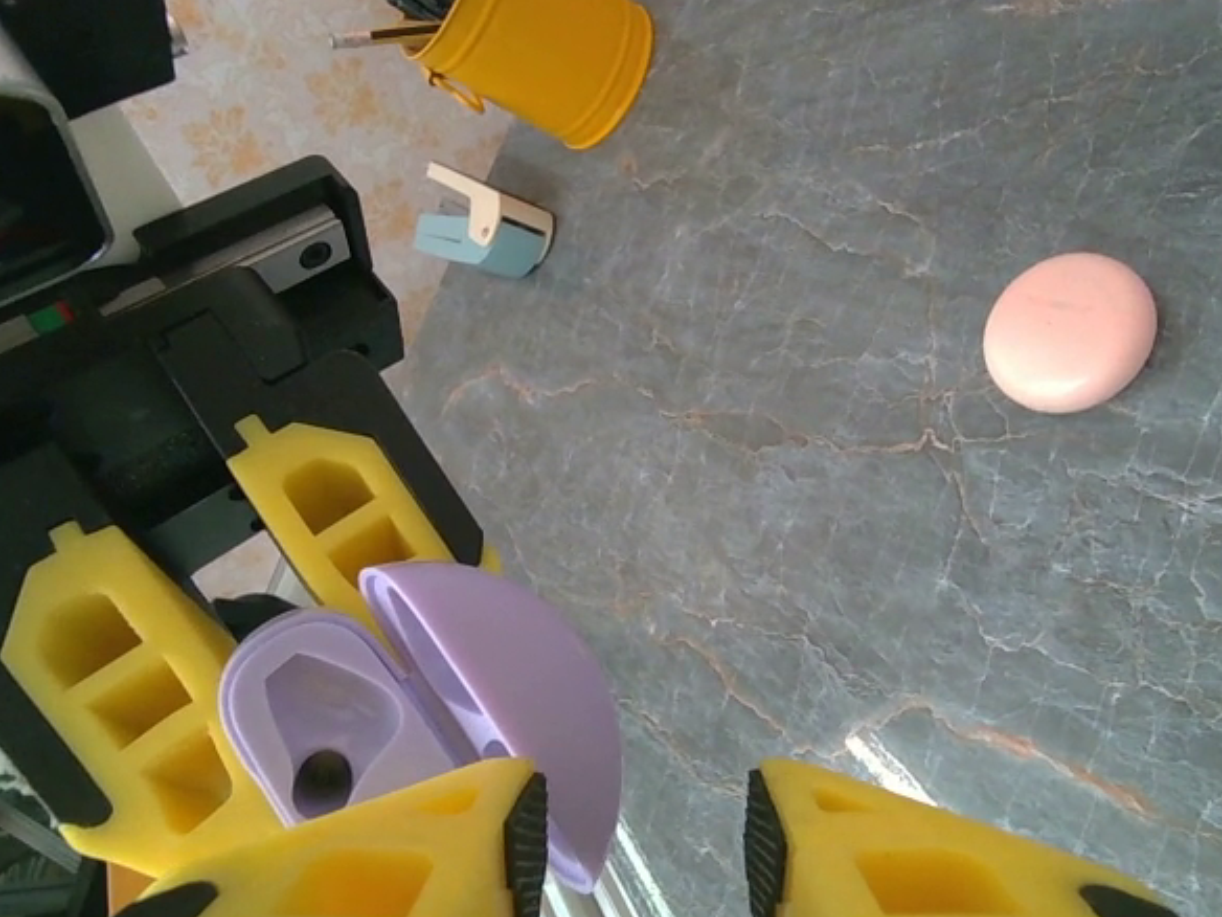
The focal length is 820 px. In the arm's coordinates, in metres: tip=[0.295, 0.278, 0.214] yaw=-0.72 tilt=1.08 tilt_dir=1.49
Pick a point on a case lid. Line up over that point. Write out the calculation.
Case lid: at (499, 708)
Going straight down, the gripper lands at: (1195, 778)
Error right in the picture: about -0.008 m
Error up in the picture: about 0.010 m
Picture right, in the arm's axes = (cos(yaw), sin(yaw)) = (cos(-0.72), sin(-0.72)) = (0.752, -0.659)
Picture up, in the arm's axes = (-sin(yaw), cos(yaw)) = (0.659, 0.752)
Move = error right * picture right + error up * picture up = -0.008 * (0.752, -0.659) + 0.010 * (0.659, 0.752) = (0.001, 0.013) m
Goal = tip + move = (0.295, 0.278) + (0.001, 0.013) = (0.296, 0.291) m
Length of the move = sqrt(0.001^2 + 0.013^2) = 0.013 m
Lined up before the move (within 0.02 m)? 0.013 < 0.02, so yes
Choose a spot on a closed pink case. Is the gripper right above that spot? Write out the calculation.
Closed pink case: at (1072, 331)
Going straight down, the gripper lands at: (1195, 778)
Error right in the picture: about -0.001 m
Error up in the picture: about 0.127 m
Picture right, in the arm's axes = (cos(yaw), sin(yaw)) = (cos(-0.72), sin(-0.72)) = (0.752, -0.659)
Picture up, in the arm's axes = (-sin(yaw), cos(yaw)) = (0.659, 0.752)
Move = error right * picture right + error up * picture up = -0.001 * (0.752, -0.659) + 0.127 * (0.659, 0.752) = (0.083, 0.096) m
Goal = tip + move = (0.295, 0.278) + (0.083, 0.096) = (0.378, 0.374) m
Length of the move = sqrt(0.083^2 + 0.096^2) = 0.127 m
Lined up (within 0.02 m)? 0.127 >= 0.02, so no
